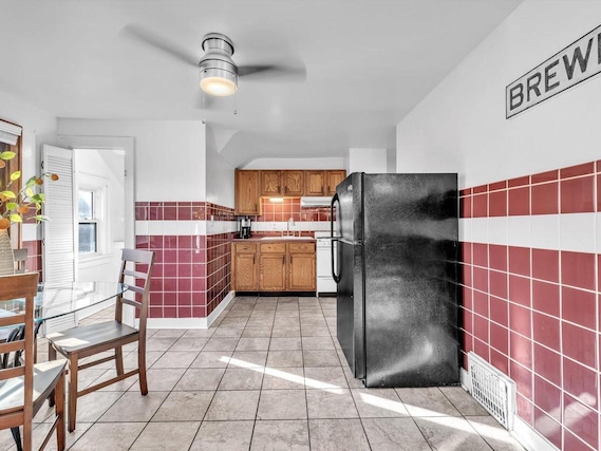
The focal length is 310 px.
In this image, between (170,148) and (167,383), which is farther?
(170,148)

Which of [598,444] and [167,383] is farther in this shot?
[167,383]

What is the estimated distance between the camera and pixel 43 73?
240 cm

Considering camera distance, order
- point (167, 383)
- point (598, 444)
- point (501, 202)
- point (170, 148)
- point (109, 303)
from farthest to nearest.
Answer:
1. point (109, 303)
2. point (170, 148)
3. point (167, 383)
4. point (501, 202)
5. point (598, 444)

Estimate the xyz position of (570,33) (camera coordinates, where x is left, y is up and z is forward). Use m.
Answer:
(-1.17, 0.83, 1.35)

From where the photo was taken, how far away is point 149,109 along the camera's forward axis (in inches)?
123

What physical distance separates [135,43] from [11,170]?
1978mm

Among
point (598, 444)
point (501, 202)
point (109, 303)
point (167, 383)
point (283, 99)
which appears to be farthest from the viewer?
point (109, 303)

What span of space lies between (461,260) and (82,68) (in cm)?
308

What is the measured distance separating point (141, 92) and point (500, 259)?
3017 millimetres

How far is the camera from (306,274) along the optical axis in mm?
4918

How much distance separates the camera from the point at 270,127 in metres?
3.69

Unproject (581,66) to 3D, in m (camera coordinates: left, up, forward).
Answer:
(-1.16, 0.66, 1.30)

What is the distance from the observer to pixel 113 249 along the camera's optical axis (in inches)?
183

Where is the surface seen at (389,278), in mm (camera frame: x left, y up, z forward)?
(-629, -375, 2226)

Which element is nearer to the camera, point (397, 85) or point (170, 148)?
point (397, 85)

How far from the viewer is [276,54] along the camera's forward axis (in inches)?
83.0

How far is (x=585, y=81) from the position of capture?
50.4 inches

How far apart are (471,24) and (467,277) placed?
1.55 m

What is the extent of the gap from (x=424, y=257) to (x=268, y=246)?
303 centimetres

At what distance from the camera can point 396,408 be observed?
78.0 inches

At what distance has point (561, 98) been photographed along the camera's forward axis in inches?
55.3

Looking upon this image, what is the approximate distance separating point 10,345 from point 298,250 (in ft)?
12.9
